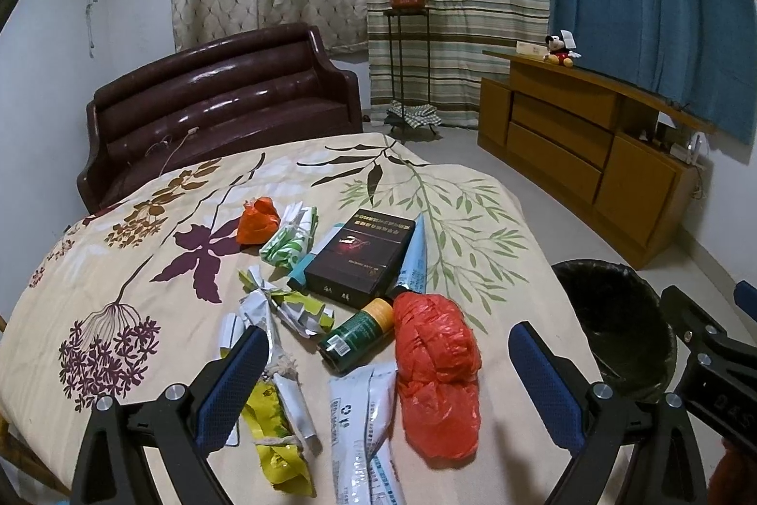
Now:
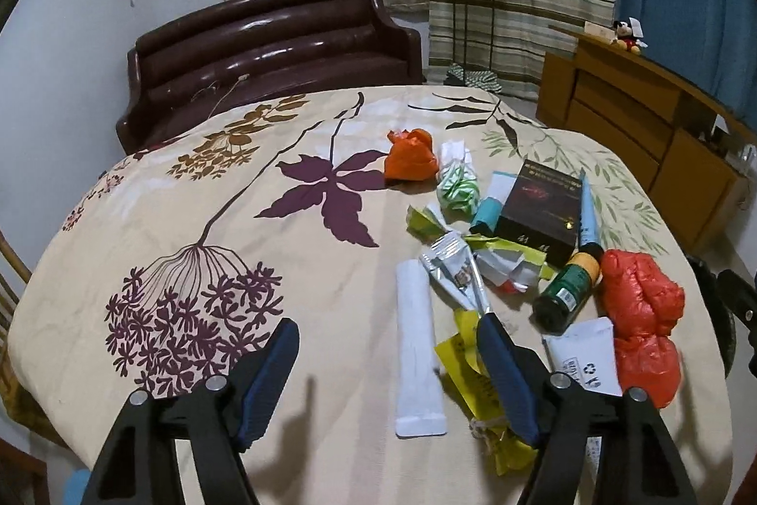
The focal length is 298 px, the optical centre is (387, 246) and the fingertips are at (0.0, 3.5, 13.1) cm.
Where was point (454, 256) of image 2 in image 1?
[256, 309]
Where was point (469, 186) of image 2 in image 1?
[291, 246]
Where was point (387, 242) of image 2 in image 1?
[227, 299]
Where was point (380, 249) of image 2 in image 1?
[222, 304]
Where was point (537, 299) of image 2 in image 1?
[318, 344]
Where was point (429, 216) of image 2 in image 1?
[249, 276]
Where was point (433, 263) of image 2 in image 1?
[245, 315]
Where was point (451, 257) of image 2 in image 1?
[253, 310]
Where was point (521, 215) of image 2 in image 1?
[325, 267]
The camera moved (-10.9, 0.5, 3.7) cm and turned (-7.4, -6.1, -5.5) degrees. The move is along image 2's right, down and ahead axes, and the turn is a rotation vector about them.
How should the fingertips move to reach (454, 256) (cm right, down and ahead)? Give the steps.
In image 1: (256, 309)
Lens distortion: too large to triangulate
Depth ≈ 16.1 cm
Right of the camera = (x − centre x) × depth ÷ focal length = (454 − 387) × 16.1 ÷ 298 = 3.6 cm
Down from the camera = (y − centre y) × depth ÷ focal length = (256 − 246) × 16.1 ÷ 298 = 0.5 cm
From the fingertips = (right, down, depth) − fingertips = (3.6, 0.5, 16.1) − (0.0, 3.5, 13.1) = (3.6, -3.0, 3.0) cm
Would the fingertips close on that exact spot? no
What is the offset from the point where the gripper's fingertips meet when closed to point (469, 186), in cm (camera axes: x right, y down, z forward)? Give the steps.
In image 1: (291, 246)
Lens distortion: small
Corrected for the turn = (291, 246) rotated by (7.4, 6.1, 5.5) degrees = (326, 200)
Disparity in x = 326 − 469 = -143 px
Pixels from centre = 326 − 387 = -61 px
Depth = (focal length × move right − pixels from centre × move ahead) ÷ disparity = (298 × (-10.9) − (-61) × 3.7) ÷ (-143) = (-3248.2 − (-225.7)) ÷ (-143) = -3022.5 ÷ (-143) = 21.1 cm
Right of the camera ≈ 6.1 cm
Down from the camera ≈ -4.4 cm
From the fingertips = (right, down, depth) − fingertips = (6.1, -4.4, 21.1) − (0.0, 3.5, 13.1) = (6.1, -7.9, 8.0) cm
Would the fingertips close on that exact spot? no
